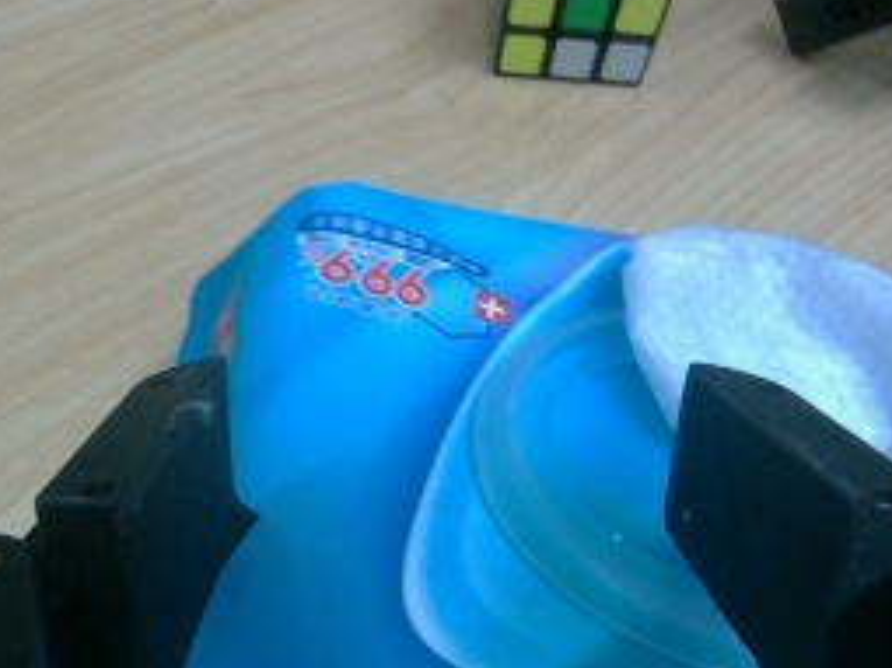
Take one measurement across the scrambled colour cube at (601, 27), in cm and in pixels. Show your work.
Physical size ≈ 5.4 cm
Endpoints: (501, 27), (659, 27)
Size in the image = 659 - 501 = 158 px
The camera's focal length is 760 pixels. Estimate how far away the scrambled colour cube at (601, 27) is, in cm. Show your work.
Depth = focal length · physical size / size in the image = 760 · 5.4 / 158 = 26.0 cm
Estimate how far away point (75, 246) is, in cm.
22.8
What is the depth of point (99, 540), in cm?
6.8
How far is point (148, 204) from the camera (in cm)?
23.8
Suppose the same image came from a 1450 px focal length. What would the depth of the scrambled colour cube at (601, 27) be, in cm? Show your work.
Depth = focal length · physical size / size in the image = 1450 · 5.4 / 158 = 49.6 cm
